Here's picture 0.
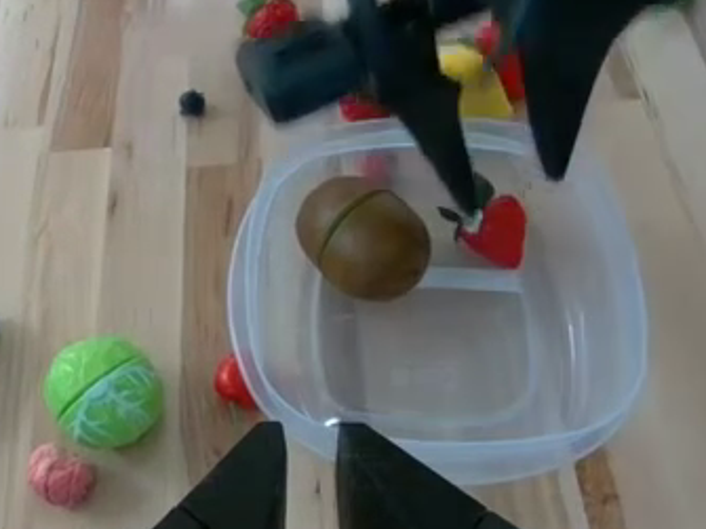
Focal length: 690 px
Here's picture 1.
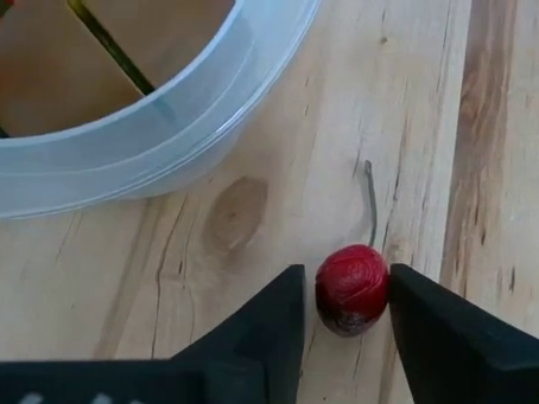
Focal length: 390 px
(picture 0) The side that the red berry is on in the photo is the left.
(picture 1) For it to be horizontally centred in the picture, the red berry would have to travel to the left.
